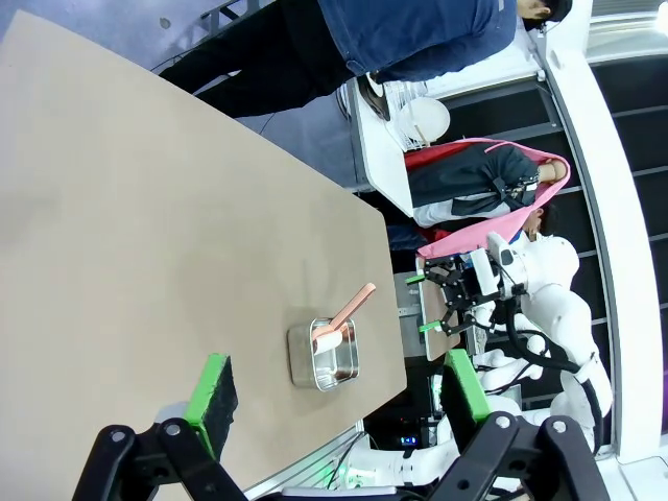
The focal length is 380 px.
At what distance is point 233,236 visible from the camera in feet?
1.862

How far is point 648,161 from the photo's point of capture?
11.235ft

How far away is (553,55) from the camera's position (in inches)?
158.09

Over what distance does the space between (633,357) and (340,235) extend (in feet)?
14.402

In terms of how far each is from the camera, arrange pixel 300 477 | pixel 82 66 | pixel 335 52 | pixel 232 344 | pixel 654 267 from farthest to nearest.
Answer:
pixel 654 267 → pixel 335 52 → pixel 300 477 → pixel 232 344 → pixel 82 66

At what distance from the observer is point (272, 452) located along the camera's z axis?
53.9 cm

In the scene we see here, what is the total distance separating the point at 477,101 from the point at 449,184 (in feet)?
11.819

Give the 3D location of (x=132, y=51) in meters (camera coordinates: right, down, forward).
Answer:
(-0.889, -0.904, 1.339)

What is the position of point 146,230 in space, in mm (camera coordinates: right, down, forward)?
(-225, -31, 420)

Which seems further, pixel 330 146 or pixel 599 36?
pixel 599 36

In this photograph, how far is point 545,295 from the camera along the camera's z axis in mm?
630

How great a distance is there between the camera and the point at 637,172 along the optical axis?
137.91 inches

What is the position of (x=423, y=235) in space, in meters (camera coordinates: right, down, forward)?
(0.538, -0.125, 2.229)

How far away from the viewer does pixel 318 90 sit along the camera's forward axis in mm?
1107

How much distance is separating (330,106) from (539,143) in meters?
2.941

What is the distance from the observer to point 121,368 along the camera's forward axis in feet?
1.154

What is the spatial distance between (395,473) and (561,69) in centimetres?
523.1

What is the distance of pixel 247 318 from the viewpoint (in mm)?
561

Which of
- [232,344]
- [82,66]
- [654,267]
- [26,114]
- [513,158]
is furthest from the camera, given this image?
[654,267]

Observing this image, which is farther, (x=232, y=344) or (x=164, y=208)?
(x=232, y=344)

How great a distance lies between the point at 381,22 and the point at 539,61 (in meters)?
4.677

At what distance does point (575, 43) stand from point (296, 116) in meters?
3.936
